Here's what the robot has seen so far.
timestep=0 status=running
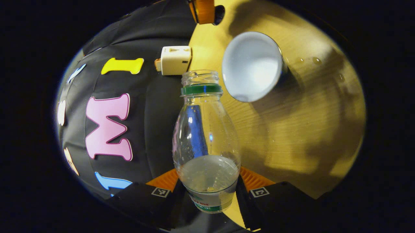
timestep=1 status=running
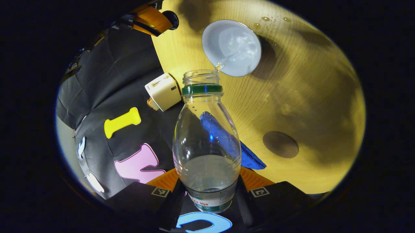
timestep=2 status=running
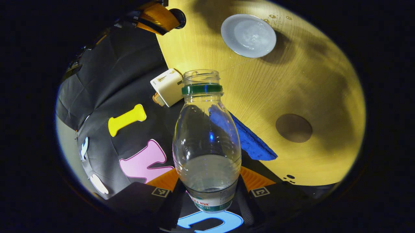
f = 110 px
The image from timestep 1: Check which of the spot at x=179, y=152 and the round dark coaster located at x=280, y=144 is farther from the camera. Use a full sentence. Looking at the spot at x=179, y=152 and the round dark coaster located at x=280, y=144, the one further back is the round dark coaster located at x=280, y=144.
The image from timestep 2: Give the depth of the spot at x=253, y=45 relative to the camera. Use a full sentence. Measured from the camera, the spot at x=253, y=45 is 3.6 inches away.
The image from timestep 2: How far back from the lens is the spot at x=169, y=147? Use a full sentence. The distance between the lens and the spot at x=169, y=147 is 16.7 inches.
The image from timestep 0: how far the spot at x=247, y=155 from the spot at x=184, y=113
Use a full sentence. From the spot at x=247, y=155 to the spot at x=184, y=113 it is 5.2 inches.
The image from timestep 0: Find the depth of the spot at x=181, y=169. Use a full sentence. Along the camera's viewing axis, the spot at x=181, y=169 is 3.0 inches out.
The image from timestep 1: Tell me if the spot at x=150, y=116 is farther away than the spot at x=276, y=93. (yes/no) yes
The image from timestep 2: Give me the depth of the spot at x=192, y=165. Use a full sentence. From the lens, the spot at x=192, y=165 is about 2.8 inches away.
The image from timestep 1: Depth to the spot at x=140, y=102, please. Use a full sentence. The camera depth at the spot at x=140, y=102 is 20.9 inches.
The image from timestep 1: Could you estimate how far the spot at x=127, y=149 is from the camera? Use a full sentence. The spot at x=127, y=149 has a depth from the camera of 15.8 inches.
